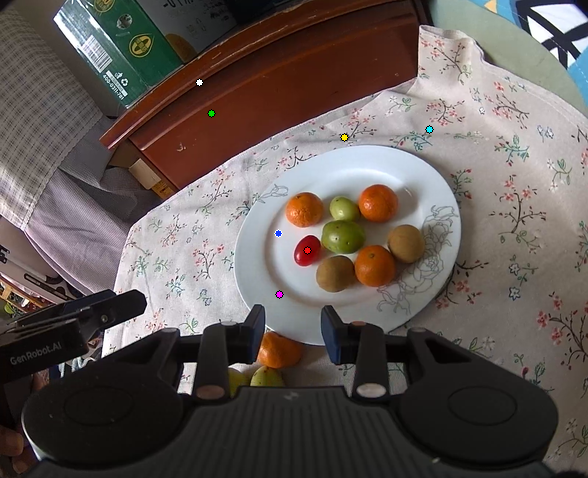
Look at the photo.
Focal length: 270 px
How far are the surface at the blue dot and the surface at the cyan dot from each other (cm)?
20.7 cm

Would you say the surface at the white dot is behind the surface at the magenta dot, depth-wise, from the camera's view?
yes

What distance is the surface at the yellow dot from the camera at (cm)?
31.2 cm

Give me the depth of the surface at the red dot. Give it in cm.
22.1 cm

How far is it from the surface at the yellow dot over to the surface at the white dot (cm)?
19.0 cm

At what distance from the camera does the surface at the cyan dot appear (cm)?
26.0 cm

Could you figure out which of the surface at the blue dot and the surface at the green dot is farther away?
the surface at the green dot

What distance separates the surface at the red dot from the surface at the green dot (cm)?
23.8 cm

